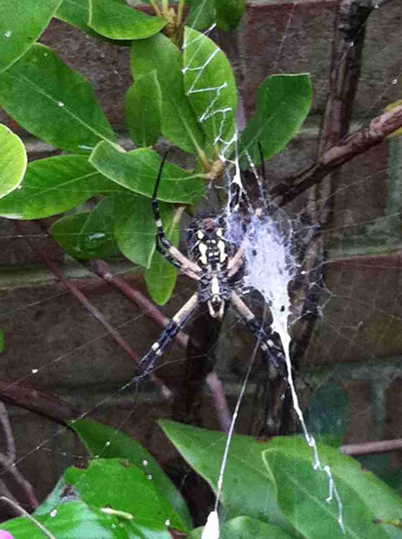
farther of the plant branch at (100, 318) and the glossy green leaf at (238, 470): plant branch
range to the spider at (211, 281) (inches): 15
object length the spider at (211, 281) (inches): 3
